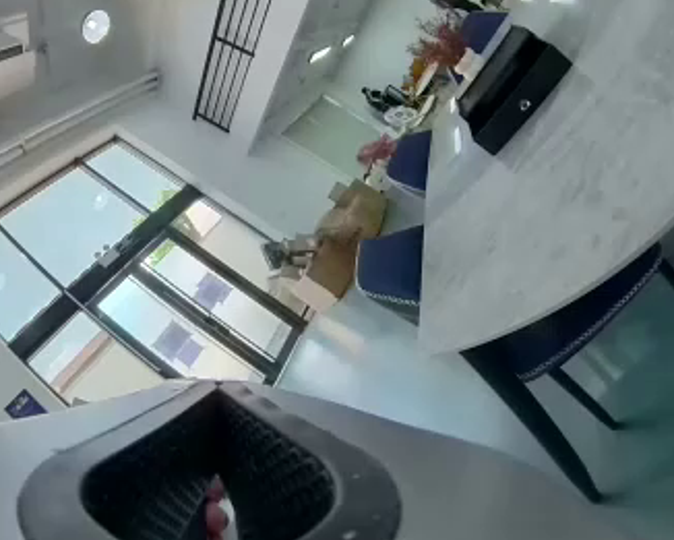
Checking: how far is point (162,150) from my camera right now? Around 404.6 centimeters
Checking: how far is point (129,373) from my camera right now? Around 285.1 centimeters
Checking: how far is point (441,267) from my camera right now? Around 62.2 centimeters
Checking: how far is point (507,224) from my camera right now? Around 50.1 centimeters
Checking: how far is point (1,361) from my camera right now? Around 187.0 centimeters
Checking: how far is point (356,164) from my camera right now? Around 613.4 centimeters
